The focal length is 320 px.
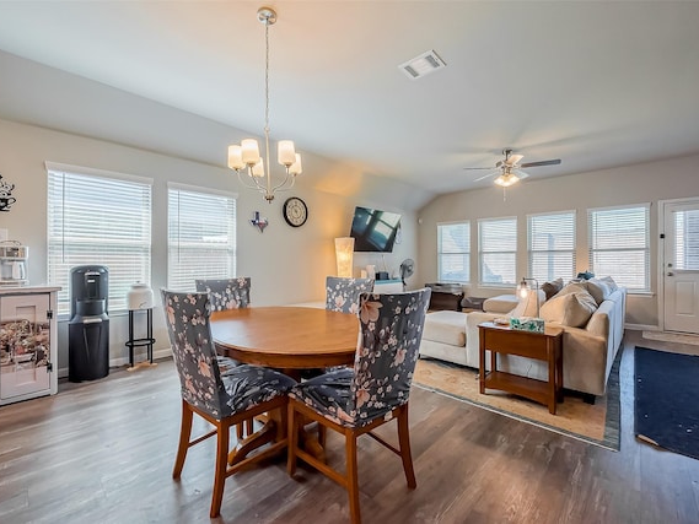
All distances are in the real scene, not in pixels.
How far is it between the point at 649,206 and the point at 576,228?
3.17 ft

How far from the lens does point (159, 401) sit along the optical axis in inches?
101

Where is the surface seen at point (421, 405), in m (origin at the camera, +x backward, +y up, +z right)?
(-2.62, -1.16, 0.57)

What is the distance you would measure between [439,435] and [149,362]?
307 centimetres

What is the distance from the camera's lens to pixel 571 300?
9.08ft

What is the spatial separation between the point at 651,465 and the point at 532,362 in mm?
991

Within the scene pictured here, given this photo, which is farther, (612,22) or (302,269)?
(302,269)

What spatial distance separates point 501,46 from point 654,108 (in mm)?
2256

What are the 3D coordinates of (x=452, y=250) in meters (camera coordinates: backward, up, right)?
(-7.43, 0.25, 2.32)

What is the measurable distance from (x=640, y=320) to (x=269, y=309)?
605 cm

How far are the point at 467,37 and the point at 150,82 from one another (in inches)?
103

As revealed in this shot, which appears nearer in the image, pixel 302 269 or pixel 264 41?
pixel 264 41

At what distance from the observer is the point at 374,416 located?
58.9 inches

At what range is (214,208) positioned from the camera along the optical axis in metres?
4.15

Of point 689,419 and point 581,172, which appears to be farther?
point 581,172

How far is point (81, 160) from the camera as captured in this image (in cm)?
311

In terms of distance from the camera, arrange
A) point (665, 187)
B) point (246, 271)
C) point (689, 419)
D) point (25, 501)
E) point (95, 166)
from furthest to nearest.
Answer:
point (665, 187), point (246, 271), point (95, 166), point (689, 419), point (25, 501)

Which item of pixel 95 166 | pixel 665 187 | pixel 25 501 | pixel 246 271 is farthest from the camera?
pixel 665 187

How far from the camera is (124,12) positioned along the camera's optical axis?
6.42 feet

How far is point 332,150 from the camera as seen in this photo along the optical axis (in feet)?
15.0

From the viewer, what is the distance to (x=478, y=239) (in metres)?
6.99

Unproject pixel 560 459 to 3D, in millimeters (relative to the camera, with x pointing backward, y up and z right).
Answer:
(-1953, -1163, 1234)

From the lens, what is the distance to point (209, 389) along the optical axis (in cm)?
146
